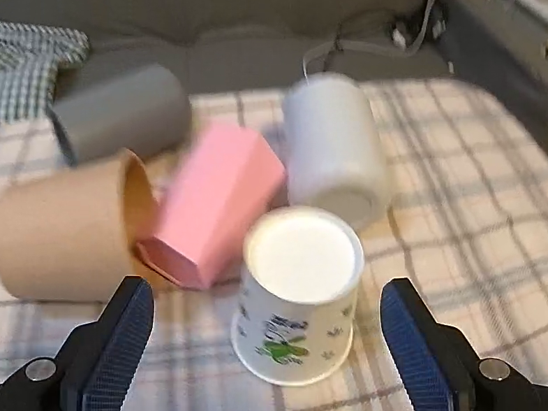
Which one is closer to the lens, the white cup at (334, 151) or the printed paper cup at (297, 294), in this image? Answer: The printed paper cup.
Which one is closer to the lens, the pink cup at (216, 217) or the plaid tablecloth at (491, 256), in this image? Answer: The pink cup.
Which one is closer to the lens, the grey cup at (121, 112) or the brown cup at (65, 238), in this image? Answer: The brown cup.
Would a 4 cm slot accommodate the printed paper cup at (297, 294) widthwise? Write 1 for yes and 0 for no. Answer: 0
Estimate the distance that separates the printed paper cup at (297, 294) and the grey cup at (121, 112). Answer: ~7.7 in
